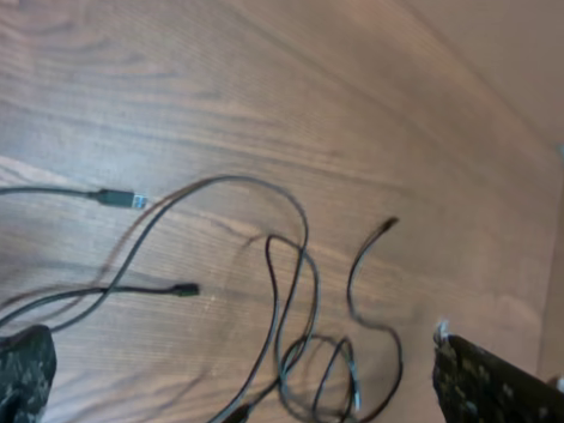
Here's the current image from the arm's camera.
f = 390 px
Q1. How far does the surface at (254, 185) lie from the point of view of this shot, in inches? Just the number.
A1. 16.7

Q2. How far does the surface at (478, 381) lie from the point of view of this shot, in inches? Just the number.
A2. 3.2

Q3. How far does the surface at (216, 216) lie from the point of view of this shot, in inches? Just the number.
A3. 15.6

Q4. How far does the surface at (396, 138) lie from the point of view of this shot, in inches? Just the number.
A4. 22.8

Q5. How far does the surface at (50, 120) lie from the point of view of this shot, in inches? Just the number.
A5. 11.6

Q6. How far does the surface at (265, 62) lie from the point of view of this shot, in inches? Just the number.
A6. 16.8

